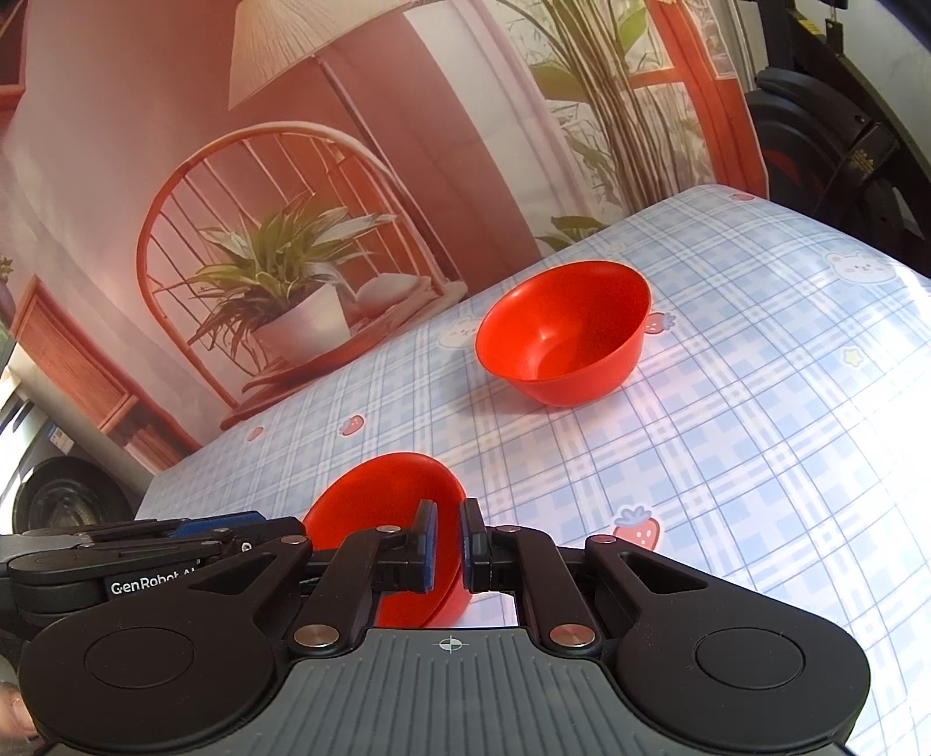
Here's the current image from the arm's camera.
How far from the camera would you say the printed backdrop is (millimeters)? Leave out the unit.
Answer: 461
